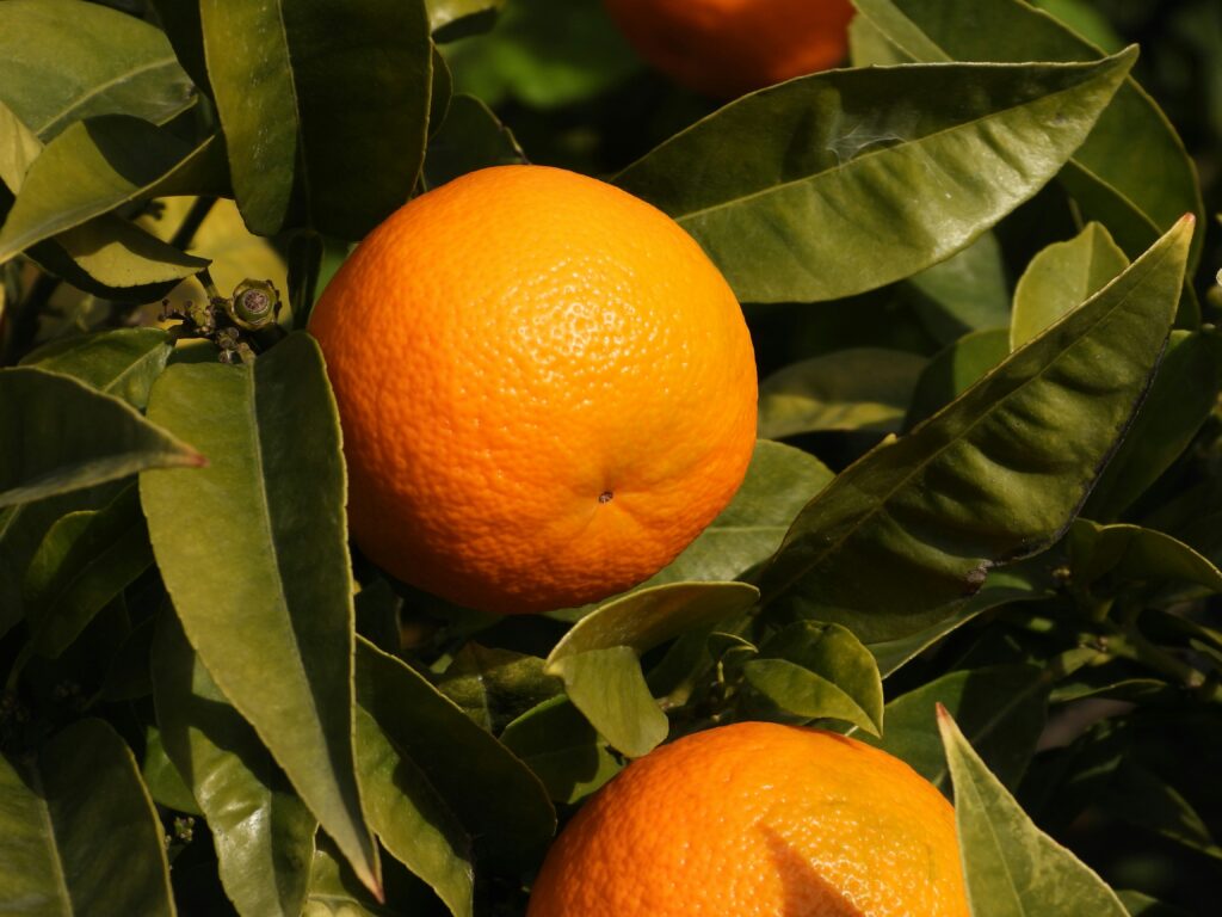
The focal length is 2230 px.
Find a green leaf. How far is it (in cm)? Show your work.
Position in the image: (267, 562)
Edges: (223, 367), (370, 885)
Apparent span = √((370 - 223)² + (885 - 367)²) = 538 px
Real span ≈ 8.3 cm
Distance = focal length × real span / apparent span = 2230 × 8.3 / 538 = 34.4 cm
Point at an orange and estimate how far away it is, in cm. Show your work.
Position in the image: (532, 391)
Edges: (481, 170), (588, 599)
Apparent span = √((588 - 481)² + (599 - 170)²) = 442 px
Real span ≈ 7.3 cm
Distance = focal length × real span / apparent span = 2230 × 7.3 / 442 = 36.8 cm
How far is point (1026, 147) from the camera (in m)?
0.414
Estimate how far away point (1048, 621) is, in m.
0.476
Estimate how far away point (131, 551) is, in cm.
37.6
